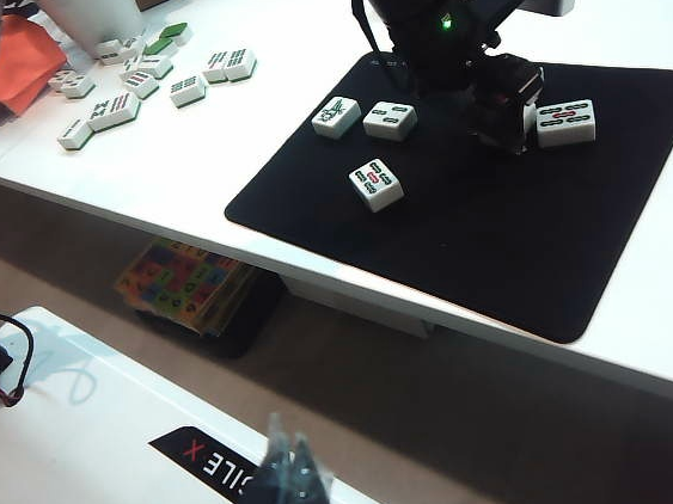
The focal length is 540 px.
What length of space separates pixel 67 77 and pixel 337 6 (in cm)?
48.9

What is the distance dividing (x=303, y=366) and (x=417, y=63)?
1.006m

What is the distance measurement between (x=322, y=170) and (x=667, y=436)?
848mm

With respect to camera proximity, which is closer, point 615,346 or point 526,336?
point 615,346

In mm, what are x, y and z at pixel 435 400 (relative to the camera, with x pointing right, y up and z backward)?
(211, -316, -1164)

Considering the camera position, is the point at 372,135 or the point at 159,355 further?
the point at 159,355

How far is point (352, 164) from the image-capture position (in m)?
0.544

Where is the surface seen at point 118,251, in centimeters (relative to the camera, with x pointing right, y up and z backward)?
(-74.3, 0.2, -186.8)

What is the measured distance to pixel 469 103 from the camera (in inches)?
18.51

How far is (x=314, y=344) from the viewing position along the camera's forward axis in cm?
136.0

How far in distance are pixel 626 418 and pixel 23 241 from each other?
2093mm

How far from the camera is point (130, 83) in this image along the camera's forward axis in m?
0.814

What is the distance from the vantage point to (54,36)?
3.735ft

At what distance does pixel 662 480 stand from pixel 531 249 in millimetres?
778

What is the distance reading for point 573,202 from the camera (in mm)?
421

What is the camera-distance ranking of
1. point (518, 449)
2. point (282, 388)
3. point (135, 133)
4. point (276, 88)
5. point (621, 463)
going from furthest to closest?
point (282, 388), point (518, 449), point (621, 463), point (135, 133), point (276, 88)

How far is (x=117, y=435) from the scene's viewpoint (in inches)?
16.25

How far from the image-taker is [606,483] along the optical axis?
0.964 metres

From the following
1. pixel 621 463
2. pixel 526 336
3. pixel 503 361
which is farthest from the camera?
pixel 503 361

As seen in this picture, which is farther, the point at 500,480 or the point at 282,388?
the point at 282,388

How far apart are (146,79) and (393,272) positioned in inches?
21.92

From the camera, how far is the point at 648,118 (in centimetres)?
44.7

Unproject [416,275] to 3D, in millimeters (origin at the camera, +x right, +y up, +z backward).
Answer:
(64, -18, -431)
